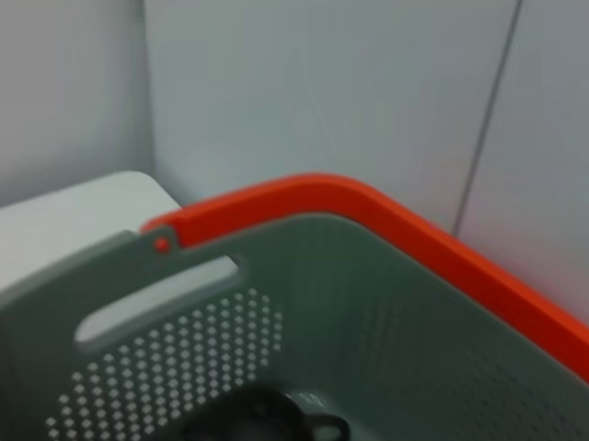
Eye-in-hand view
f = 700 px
1. Give me the range from the camera to point (505,399).
Looks like 397 millimetres.
2. Report the depth value at point (103,368).
Close to 407 millimetres.
3. Please report the distance between the lens and point (123,346).
Its depth is about 412 millimetres.
4. Between point (80,123) and point (227,370), what's closest to the camera?
The closer one is point (227,370).
5. how far is it point (123,346) to point (227,370)
Somewhere around 94 millimetres.
